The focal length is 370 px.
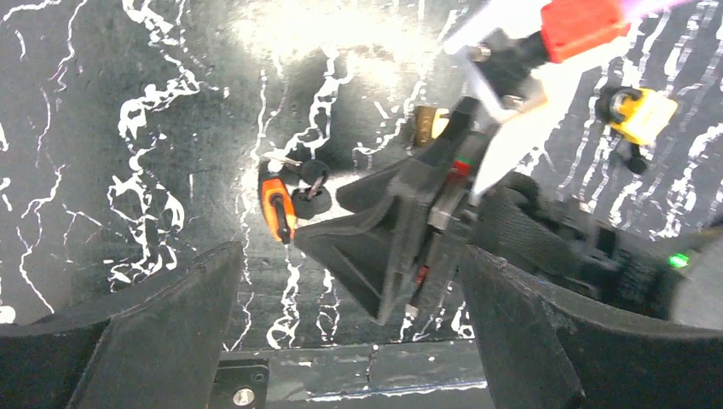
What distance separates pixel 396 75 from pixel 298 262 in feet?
0.60

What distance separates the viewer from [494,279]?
0.373 ft

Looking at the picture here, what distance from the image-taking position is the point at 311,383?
387 millimetres

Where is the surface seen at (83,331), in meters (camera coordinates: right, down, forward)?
(-0.047, 0.022, 0.064)

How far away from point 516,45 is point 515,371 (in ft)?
0.32

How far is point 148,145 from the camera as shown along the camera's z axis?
0.877 ft

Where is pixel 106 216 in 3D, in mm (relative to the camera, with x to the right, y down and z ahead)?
(-187, 7, 274)

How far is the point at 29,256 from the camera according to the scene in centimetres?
26.8

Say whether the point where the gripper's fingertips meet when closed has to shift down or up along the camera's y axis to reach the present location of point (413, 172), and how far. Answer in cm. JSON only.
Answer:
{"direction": "up", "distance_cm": 3.2}

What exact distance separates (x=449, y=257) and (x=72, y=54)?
0.27 meters

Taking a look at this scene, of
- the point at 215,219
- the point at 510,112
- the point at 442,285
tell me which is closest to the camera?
the point at 510,112

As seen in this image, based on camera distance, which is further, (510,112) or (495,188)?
(495,188)

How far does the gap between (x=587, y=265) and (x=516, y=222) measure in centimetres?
3.2

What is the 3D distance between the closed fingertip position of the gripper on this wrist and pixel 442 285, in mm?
54

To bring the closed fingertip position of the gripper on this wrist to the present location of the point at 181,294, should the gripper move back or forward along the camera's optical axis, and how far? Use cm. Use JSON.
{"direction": "back", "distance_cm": 5.1}

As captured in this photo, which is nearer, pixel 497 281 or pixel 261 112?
pixel 497 281

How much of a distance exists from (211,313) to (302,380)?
0.30 m

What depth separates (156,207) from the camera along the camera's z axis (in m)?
0.28

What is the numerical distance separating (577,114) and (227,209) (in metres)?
0.35

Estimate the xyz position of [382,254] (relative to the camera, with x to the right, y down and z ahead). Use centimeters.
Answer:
(1.4, 2.4, 19.4)

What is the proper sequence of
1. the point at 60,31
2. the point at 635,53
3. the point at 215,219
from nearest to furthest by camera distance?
1. the point at 60,31
2. the point at 215,219
3. the point at 635,53

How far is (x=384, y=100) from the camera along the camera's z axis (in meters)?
0.31

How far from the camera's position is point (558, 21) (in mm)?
102

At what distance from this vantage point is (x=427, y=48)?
30.6cm

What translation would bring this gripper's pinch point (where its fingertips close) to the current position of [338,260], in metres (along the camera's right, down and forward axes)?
(-0.008, 0.014, 0.072)

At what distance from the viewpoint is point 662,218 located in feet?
1.54

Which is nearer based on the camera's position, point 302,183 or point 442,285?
point 442,285
